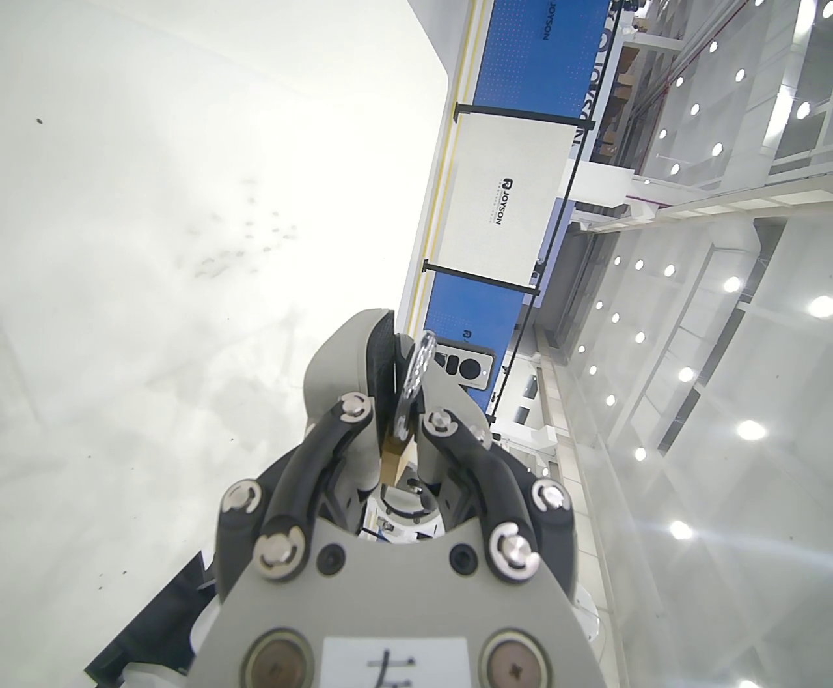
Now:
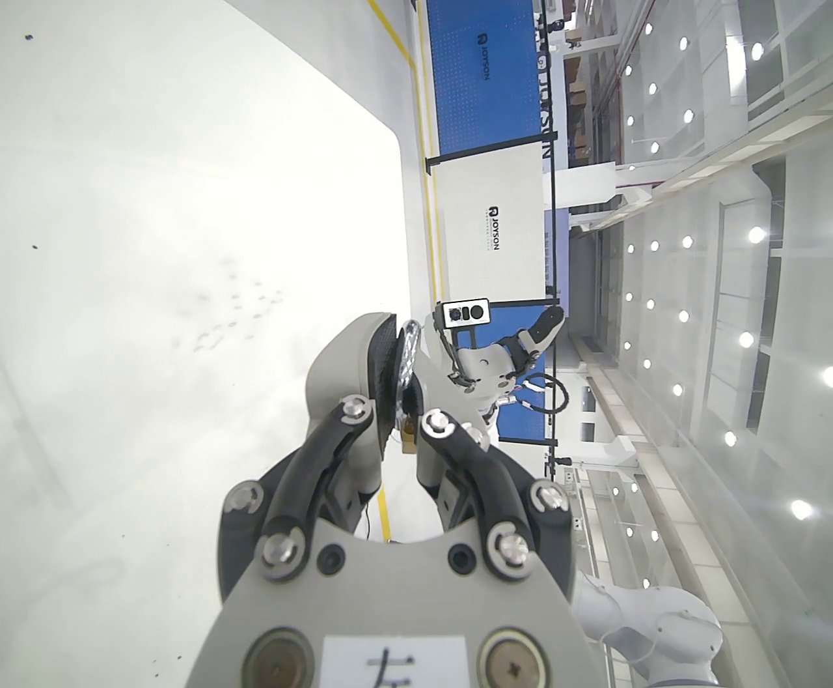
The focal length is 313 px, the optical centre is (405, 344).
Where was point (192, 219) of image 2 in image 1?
[223, 123]
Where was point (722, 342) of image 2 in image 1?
[664, 370]
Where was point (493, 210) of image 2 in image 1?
[507, 182]
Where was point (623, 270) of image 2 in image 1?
[603, 279]
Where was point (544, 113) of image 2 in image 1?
[589, 96]
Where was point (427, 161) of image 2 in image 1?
[457, 107]
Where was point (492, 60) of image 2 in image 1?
[555, 21]
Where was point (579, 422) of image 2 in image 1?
[517, 405]
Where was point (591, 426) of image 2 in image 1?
[526, 411]
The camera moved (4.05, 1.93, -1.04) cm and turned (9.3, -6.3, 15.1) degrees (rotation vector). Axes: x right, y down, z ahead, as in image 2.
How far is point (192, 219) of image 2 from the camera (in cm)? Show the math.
Match in image 1: (223, 123)
Lens distortion: too large to triangulate
Depth by eye: about 23.2 cm
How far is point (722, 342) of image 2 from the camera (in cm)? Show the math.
Match in image 1: (664, 370)
Lens distortion: too large to triangulate
Depth by eye: about 410.4 cm
